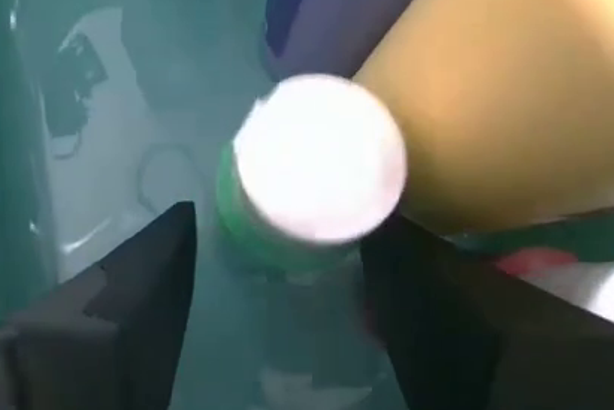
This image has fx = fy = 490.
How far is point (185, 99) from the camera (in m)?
0.184
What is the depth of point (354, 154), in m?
0.077
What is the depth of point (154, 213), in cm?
17.2
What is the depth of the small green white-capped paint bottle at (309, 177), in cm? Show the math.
Physical size ≈ 2.6 cm
Opposite edges: (248, 116), (365, 233)
Size in the image = sqrt((365 - 248)^2 + (233 - 116)^2) = 165 px
Distance = focal length * physical size / size in the image = 490 * 2.6 / 165 = 7.7 cm
